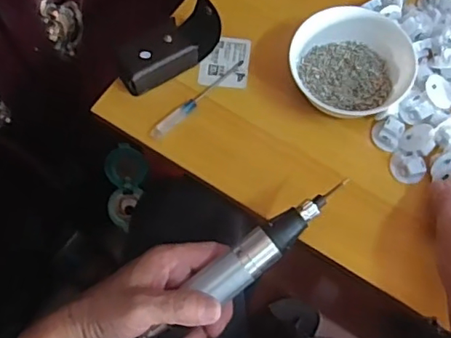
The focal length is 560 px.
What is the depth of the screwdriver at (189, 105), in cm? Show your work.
Edge pixels: (151, 135), (238, 66)
Real size across the line of sight ≈ 11.1 cm
Size in pixels = √((238 - 151)² + (135 - 66)²) = 111 px
Depth = focal length × real size / size in pixels = 560 × 11.1 / 111 = 56.0 cm
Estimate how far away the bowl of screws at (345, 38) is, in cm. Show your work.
Edge pixels: (288, 62), (417, 62)
Real size across the line of sight ≈ 12.7 cm
Size in pixels = 417 - 288 = 129 px
Depth = focal length × real size / size in pixels = 560 × 12.7 / 129 = 55.1 cm
